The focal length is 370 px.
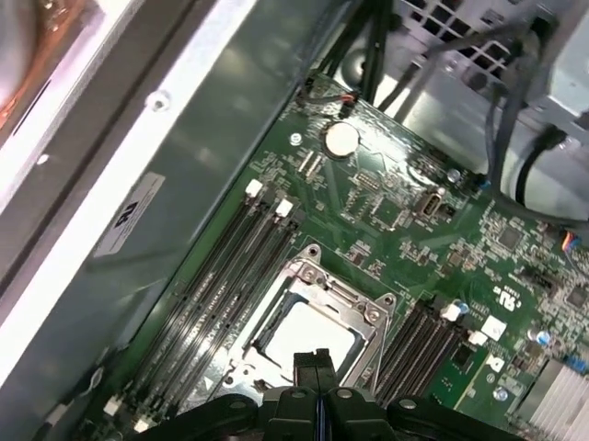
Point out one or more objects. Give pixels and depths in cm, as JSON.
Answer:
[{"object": "green motherboard", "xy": [396, 210], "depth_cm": 22.6}]

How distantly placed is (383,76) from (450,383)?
195mm

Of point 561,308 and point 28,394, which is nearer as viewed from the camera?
point 28,394

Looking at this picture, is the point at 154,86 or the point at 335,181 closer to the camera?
the point at 154,86

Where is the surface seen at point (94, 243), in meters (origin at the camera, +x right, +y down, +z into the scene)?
(-0.040, 0.004, 0.073)

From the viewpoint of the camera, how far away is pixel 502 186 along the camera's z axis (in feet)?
0.79

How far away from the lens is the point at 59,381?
0.15 m

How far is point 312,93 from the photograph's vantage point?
0.22 m

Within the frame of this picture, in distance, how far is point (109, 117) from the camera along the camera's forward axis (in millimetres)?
72

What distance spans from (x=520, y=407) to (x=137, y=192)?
255 mm

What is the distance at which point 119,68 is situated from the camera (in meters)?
0.07

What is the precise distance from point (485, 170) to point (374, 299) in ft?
0.37

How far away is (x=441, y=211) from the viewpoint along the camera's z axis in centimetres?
22.3

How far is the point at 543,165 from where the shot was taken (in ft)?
0.80

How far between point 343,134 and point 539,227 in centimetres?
13.8

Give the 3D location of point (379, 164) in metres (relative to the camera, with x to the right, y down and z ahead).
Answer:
(0.054, -0.037, 0.226)

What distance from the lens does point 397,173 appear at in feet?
0.74

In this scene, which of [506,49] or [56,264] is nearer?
[56,264]
